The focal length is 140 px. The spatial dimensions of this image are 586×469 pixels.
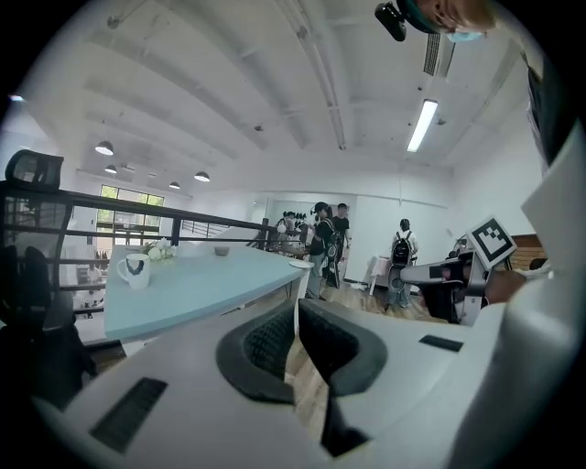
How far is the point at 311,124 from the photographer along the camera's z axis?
2.809m

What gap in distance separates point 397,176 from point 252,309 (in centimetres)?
389.1

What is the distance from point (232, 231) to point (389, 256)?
372.8 centimetres

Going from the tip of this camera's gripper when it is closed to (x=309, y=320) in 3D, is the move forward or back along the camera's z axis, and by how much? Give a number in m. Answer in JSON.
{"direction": "back", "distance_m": 0.025}

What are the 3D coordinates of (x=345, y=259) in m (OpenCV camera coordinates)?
(1.312, 0.667, 3.323)

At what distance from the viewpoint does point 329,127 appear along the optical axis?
277.5 centimetres

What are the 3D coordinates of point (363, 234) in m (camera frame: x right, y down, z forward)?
(1.631, 0.017, 3.040)

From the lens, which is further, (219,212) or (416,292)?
(219,212)

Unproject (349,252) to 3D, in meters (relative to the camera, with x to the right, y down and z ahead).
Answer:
(1.329, 0.456, 3.142)

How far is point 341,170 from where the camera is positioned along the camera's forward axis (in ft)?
10.721

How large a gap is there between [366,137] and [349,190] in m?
1.360

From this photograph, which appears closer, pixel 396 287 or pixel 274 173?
pixel 396 287

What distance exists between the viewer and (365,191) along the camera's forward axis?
2.996 metres

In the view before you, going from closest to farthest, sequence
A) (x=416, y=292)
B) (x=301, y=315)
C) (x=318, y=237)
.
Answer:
(x=301, y=315) < (x=318, y=237) < (x=416, y=292)

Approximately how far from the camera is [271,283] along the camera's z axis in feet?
2.002

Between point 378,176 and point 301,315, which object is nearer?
point 301,315

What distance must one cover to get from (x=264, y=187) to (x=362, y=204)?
2.916 m

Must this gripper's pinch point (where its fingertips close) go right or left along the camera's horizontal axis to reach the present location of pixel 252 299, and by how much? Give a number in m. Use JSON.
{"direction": "left", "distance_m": 0.173}

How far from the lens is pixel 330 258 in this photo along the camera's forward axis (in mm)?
1903

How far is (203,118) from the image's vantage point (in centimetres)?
263.8

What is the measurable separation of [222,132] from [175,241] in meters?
4.016

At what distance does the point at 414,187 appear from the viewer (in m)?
2.533

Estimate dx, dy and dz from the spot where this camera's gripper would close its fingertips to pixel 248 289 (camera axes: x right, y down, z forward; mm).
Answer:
(-178, 161, 375)

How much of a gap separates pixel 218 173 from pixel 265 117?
3298mm

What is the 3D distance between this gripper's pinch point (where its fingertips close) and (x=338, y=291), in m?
2.712

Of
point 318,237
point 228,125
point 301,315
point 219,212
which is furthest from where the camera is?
point 219,212

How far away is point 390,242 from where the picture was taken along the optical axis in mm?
2761
